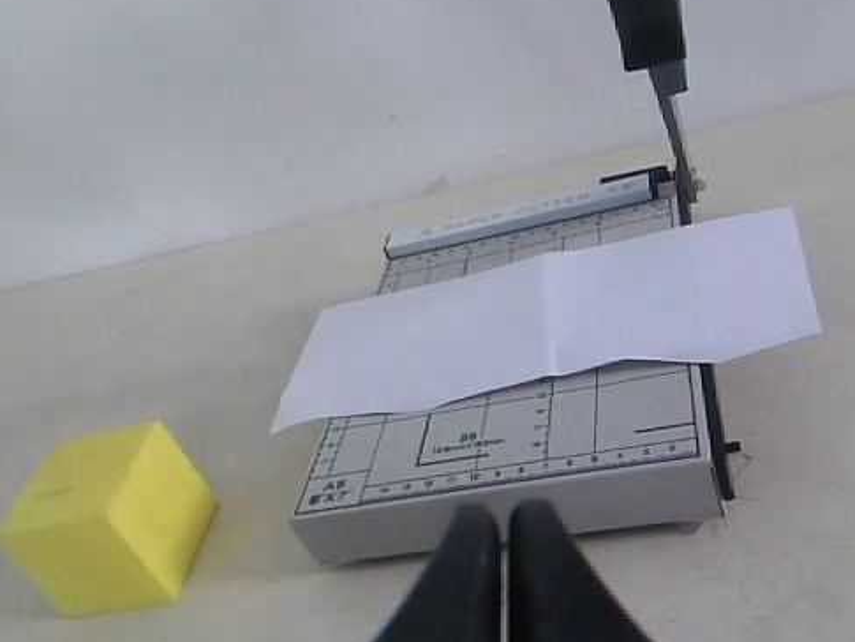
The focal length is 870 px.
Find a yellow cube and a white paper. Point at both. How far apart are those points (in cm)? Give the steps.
Yellow cube: pixel (110, 514), depth ~ 37.5 cm
White paper: pixel (550, 316), depth ~ 41.9 cm
Difference across the image ~ 20.9 cm
Depth difference = 41.9 - 37.5 = 4.4 cm
Straight-line distance = sqrt(difference across the image**2 + depth difference**2) = sqrt(20.9**2 + 4.4**2) = 21.4 cm
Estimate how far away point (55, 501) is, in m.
0.392
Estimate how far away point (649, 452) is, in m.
0.329
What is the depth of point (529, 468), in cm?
34.3
